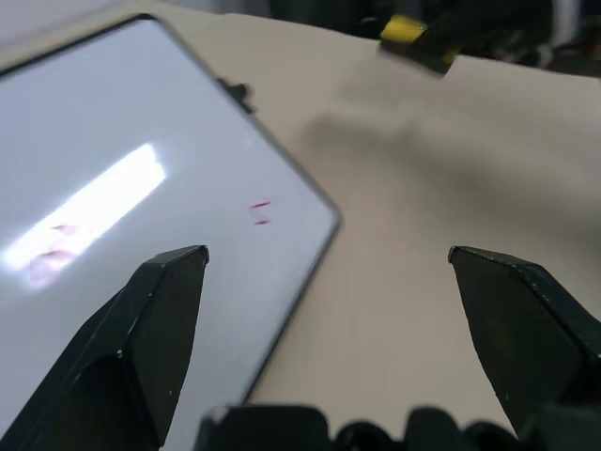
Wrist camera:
Question: At what distance from the camera does the point at column 120, row 175 appear? (in cm) Answer in JSON.
Answer: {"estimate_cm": 19.3}

Question: Next, the distance between the point at column 343, row 223 and the point at column 283, row 286. (in cm) Answer in JSON.
Answer: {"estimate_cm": 8.6}

Question: State how much farther from the camera the point at column 283, row 286 is than the point at column 183, row 334. (in cm) Answer in JSON.
Answer: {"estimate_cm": 14.8}

Question: How far away does the point at column 331, row 270 sit from the point where this was shot? (in cm) Answer in JSON.
Answer: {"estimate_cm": 26.2}

Question: What's the distance between the point at column 190, row 270 and the point at column 183, row 334? (in cm) Answer in JSON.
Answer: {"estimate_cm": 1.6}

Question: The point at column 269, row 337 or the point at column 343, row 223, farther from camera? Answer in JSON.
Answer: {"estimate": "point at column 343, row 223"}

Question: Give me the depth of the point at column 190, row 270. (in cm) Answer in JSON.
Answer: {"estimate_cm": 9.1}

